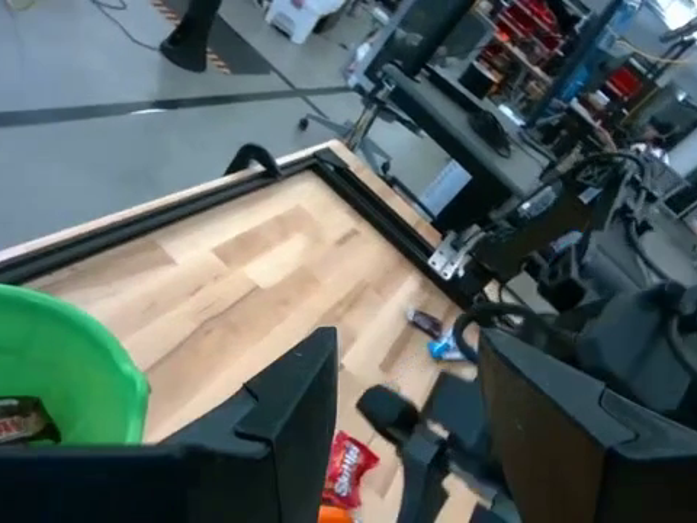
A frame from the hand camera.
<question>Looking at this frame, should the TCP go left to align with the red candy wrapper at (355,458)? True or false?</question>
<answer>true</answer>
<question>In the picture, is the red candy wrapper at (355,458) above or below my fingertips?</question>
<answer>below</answer>
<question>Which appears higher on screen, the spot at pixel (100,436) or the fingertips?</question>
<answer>the fingertips</answer>
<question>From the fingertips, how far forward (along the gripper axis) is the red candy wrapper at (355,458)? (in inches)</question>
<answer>11.8 in</answer>
